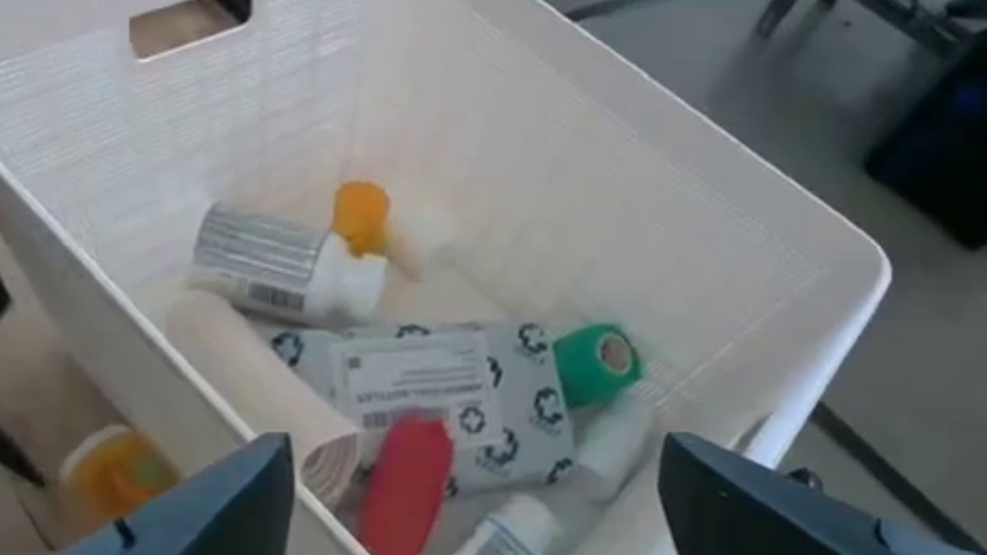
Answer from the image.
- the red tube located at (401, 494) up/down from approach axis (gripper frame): down by 152 mm
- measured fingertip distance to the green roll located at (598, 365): 346 mm
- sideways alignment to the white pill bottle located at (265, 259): left by 113 mm
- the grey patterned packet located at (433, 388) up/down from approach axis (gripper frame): down by 116 mm
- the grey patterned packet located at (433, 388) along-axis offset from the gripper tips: 301 mm
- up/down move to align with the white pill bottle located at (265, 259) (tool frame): down by 38 mm
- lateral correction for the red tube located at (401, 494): left by 28 mm
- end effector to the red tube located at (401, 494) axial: 236 mm
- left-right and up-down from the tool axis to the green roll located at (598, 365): right by 96 mm and down by 106 mm
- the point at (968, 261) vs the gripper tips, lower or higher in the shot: higher
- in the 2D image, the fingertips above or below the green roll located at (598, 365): below
